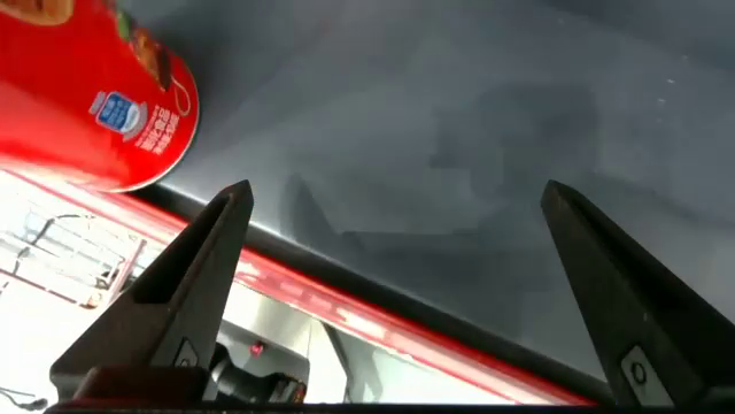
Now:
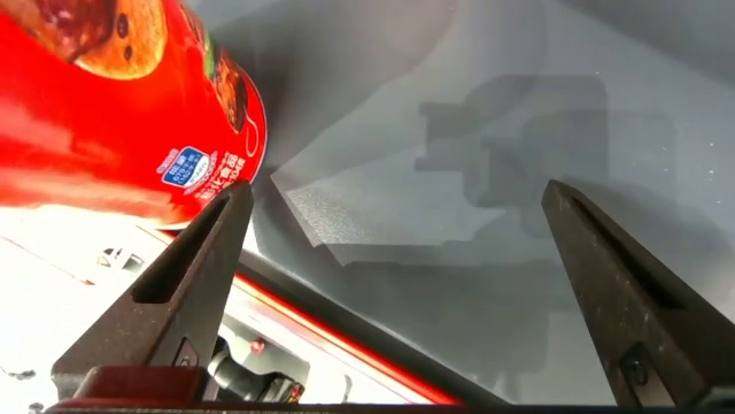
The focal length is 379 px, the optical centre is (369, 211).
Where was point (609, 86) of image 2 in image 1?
[456, 18]
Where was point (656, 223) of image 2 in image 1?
[504, 126]
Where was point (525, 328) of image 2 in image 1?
[400, 224]
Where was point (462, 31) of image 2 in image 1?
out of view
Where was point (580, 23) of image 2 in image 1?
out of view
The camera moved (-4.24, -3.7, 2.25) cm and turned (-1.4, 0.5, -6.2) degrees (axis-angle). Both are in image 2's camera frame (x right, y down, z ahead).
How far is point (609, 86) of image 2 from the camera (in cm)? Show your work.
Match in image 1: (456, 18)
Lens distortion: small
Corrected for the turn = (456, 18) rotated by (1.4, -0.5, 6.2) degrees = (475, 17)
Shift in x = 475 - 609 = -134 px
Pixels from centre = 475 - 369 = 106 px
Depth = (focal length * move right - pixels from centre * move ahead) / shift = (379 * (-4.24) - 106 * 2.25) / (-134) = (-1606.96 - 238.5) / (-134) = -1845.46 / (-134) = 13.8 cm
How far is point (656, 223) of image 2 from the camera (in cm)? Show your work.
Match in image 1: (504, 126)
Lens distortion: small
Corrected for the turn = (504, 126) rotated by (1.4, -0.5, 6.2) degrees = (510, 131)
Shift in x = 510 - 656 = -146 px
Pixels from centre = 510 - 369 = 141 px
Depth = (focal length * move right - pixels from centre * move ahead) / shift = (379 * (-4.24) - 141 * 2.25) / (-146) = (-1606.96 - 317.25) / (-146) = -1924.21 / (-146) = 13.2 cm
